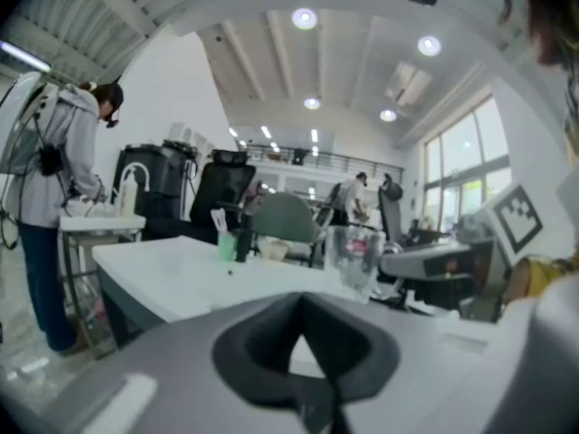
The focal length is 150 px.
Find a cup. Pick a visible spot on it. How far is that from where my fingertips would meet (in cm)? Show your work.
Where the fingertips would meet: at (309, 286), depth ≈ 11.0 cm
Cup: at (353, 248), depth ≈ 17.1 cm
Ahead = object depth - fingertip depth = 17.1 - 11.0 = 6.1 cm
Right of the fingertips ≈ 5.6 cm
Down from the fingertips ≈ -1.4 cm
Distance = sqrt(ahead^2 + right^2 + down^2) = sqrt(6.1^2 + 5.6^2 + (-1.4)^2) = 8.4 cm
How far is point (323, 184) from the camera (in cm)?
637.6
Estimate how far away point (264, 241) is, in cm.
102.6
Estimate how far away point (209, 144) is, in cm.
283.1
